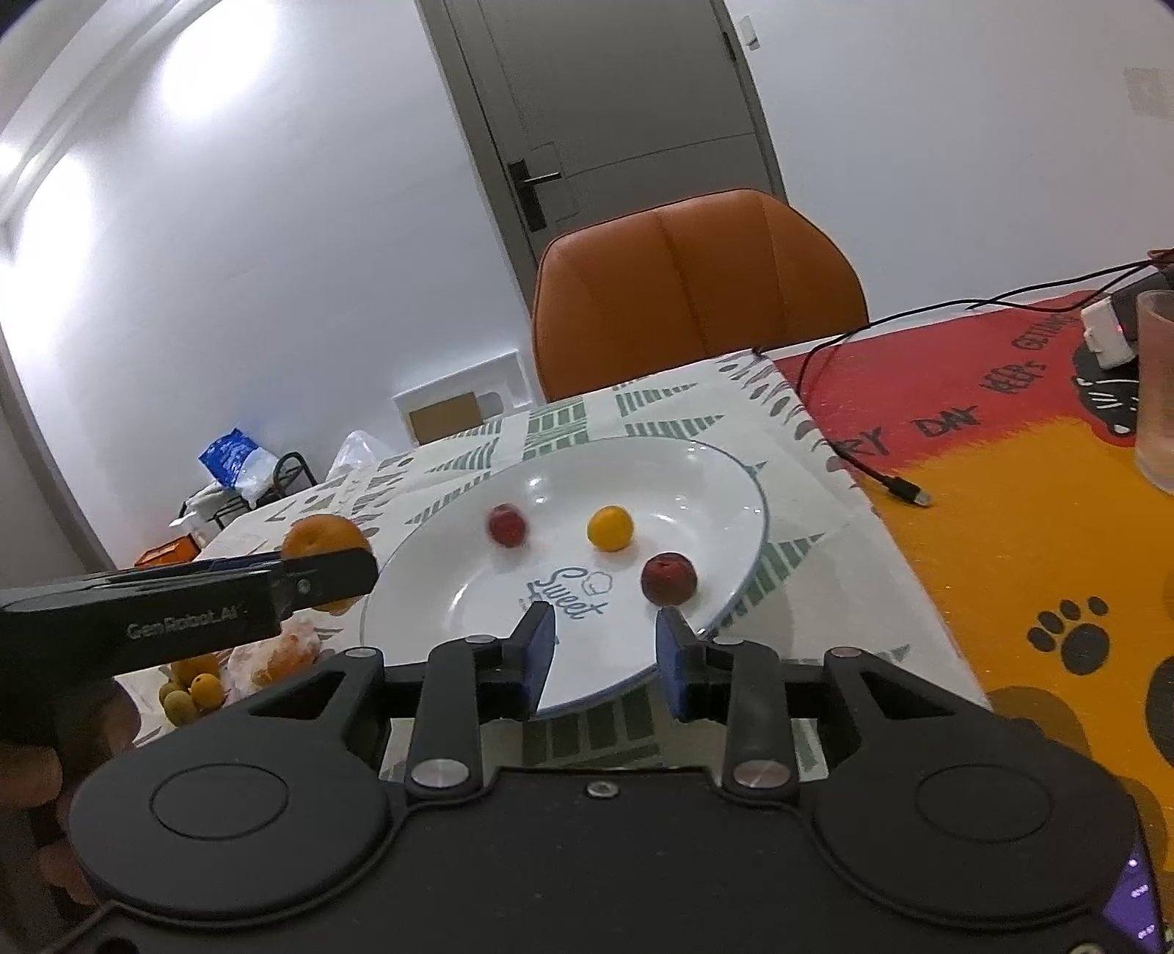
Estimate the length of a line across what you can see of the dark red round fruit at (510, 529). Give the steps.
Real span ≈ 2.8 cm
Edges: (491, 510), (523, 543)
Apparent span = √((523 - 491)² + (543 - 510)²) = 46 px
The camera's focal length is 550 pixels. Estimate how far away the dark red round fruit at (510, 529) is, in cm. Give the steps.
Depth = focal length × real span / apparent span = 550 × 2.8 / 46 = 33.5 cm
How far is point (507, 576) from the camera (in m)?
0.312
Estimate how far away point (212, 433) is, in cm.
183.4
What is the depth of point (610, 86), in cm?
134.0
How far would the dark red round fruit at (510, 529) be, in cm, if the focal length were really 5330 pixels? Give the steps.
Depth = focal length × real span / apparent span = 5330 × 2.8 / 46 = 324.4 cm
